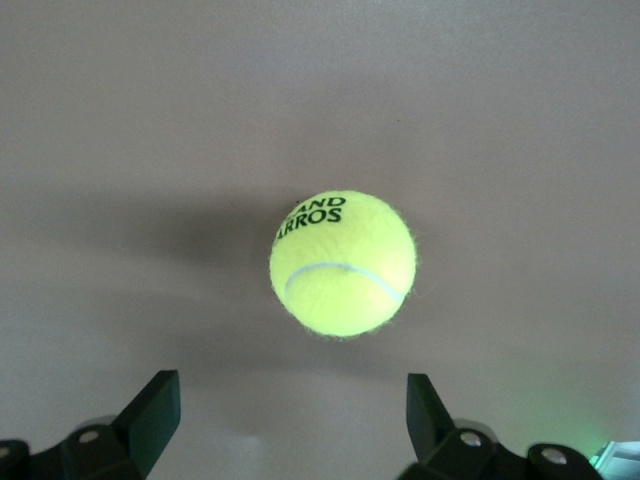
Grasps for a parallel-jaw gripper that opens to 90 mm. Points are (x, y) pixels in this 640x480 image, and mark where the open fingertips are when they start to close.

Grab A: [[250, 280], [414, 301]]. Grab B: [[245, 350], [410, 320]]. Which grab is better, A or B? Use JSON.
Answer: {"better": "A", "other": "slips"}

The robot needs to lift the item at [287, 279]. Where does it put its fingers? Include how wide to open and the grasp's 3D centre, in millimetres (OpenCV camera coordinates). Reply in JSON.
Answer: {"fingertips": [[250, 268], [434, 238]], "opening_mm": 87, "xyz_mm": [9, 6, 181]}

